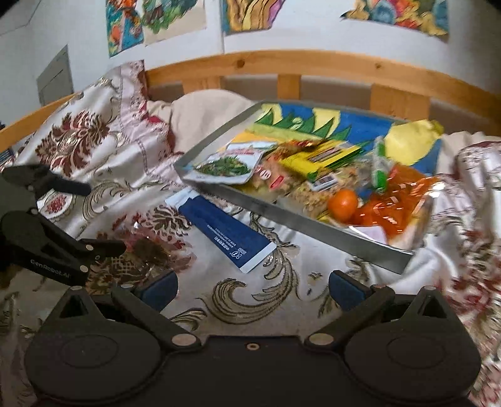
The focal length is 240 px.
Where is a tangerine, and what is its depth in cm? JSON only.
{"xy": [342, 203], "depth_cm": 21.3}
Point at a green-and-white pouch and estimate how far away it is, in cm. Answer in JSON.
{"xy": [228, 166], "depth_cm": 30.2}
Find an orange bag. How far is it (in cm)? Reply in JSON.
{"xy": [398, 203], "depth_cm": 19.4}
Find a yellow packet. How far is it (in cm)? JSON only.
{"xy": [316, 159], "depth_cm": 25.0}
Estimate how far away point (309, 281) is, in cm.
19.5
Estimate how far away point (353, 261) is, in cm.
19.7
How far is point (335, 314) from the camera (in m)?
0.163
